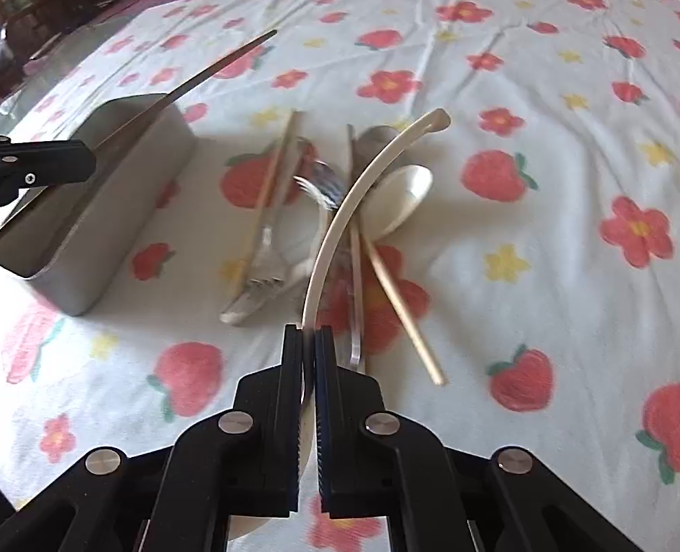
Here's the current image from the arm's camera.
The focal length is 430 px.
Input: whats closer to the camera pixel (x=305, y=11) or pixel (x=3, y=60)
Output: Pixel (x=305, y=11)
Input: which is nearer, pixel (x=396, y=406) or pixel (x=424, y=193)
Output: Pixel (x=396, y=406)
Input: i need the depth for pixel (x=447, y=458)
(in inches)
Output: Approx. 2.9 inches
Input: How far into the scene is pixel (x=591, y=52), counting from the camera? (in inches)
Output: Approx. 13.0 inches
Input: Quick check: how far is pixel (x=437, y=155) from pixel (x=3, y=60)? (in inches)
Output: Approx. 79.9 inches
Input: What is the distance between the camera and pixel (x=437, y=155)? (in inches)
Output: Approx. 11.6 inches
